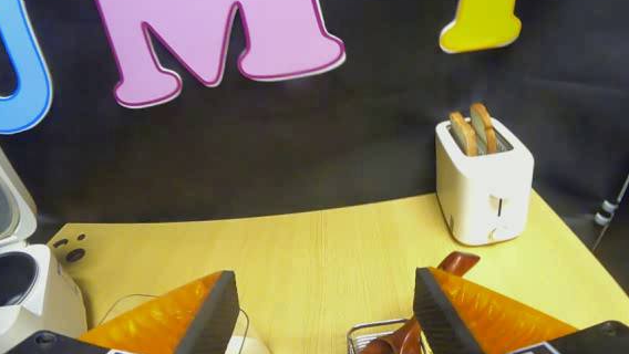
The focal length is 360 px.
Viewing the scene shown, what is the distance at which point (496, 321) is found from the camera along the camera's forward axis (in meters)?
0.10

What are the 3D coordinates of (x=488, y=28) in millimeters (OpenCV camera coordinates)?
(250, -229, 416)

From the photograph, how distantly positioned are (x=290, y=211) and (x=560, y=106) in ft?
1.68

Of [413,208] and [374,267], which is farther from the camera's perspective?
[413,208]

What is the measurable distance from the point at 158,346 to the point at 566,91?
641 millimetres

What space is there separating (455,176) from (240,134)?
309mm

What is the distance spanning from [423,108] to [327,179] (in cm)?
20.0

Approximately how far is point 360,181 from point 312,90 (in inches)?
7.88

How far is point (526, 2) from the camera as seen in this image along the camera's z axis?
15.16 inches

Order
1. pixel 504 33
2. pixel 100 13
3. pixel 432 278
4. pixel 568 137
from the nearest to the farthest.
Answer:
pixel 432 278
pixel 100 13
pixel 504 33
pixel 568 137

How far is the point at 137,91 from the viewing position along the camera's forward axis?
0.42 metres

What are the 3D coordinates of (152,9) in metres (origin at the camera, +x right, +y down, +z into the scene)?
(-0.194, -0.217, 0.342)

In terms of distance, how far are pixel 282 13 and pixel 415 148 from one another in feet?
1.05

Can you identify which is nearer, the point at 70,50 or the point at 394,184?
the point at 70,50

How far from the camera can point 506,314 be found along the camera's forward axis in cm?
10.4

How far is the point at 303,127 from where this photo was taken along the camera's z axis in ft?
1.70

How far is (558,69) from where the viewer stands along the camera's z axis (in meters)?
0.45

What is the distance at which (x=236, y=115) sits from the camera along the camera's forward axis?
0.49 meters

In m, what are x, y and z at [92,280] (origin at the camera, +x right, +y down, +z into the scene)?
(-0.361, 0.210, 0.484)

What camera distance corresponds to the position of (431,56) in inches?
17.67

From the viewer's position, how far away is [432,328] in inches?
4.89

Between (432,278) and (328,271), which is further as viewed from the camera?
(328,271)

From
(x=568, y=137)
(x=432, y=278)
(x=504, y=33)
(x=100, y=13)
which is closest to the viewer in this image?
(x=432, y=278)
